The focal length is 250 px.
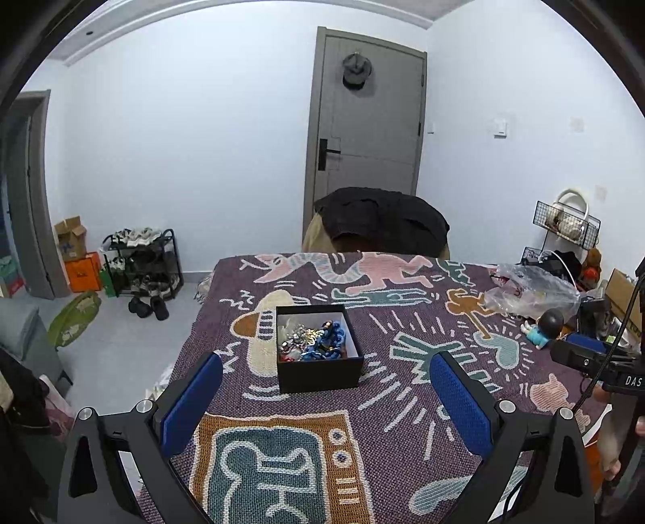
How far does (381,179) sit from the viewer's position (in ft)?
5.745

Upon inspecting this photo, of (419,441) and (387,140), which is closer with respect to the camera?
(419,441)

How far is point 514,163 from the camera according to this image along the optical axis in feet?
2.742

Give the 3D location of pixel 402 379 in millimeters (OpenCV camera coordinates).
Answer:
(111, 141, 323)

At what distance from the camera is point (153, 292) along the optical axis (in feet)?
5.057

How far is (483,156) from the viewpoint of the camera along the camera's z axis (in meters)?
1.043

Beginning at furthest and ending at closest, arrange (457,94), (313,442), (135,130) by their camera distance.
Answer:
(135,130)
(457,94)
(313,442)

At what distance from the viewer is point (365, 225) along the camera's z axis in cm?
78.7

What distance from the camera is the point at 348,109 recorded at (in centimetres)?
144.6

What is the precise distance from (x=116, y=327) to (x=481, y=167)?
2541 mm

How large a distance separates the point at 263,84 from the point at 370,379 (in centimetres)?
181.6

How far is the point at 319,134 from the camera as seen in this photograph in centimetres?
151.0

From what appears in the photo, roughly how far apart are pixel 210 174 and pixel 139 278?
989 millimetres

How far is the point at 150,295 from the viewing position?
1542mm

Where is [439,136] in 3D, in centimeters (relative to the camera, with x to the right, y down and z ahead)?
(80.7, -101.4, 139.4)

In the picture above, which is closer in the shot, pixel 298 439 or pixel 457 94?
pixel 298 439

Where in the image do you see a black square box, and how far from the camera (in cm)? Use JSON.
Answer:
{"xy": [321, 373], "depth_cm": 28.2}

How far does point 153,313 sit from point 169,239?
21.78 inches
